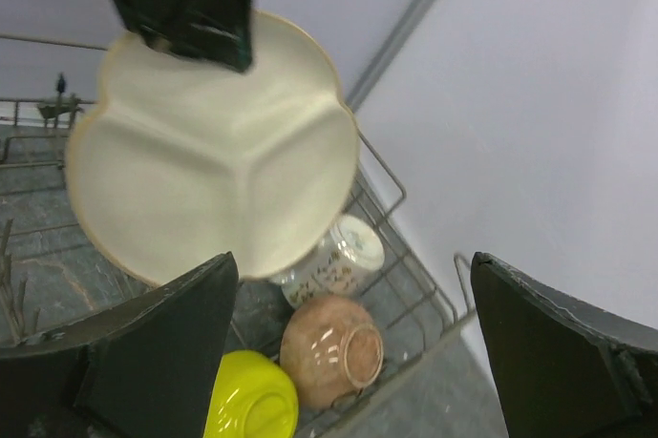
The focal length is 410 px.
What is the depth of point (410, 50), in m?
0.823
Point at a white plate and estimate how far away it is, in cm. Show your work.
Position in the image: (212, 154)
Edges: (66, 176), (356, 129)
Size in the image = sqrt((356 - 66)^2 + (176 - 129)^2) = 294 px
Real size ≈ 20.8 cm
Depth = focal length * real size / size in the image = 410 * 20.8 / 294 = 29.0 cm
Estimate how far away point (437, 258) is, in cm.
80.6
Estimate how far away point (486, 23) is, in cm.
70.7
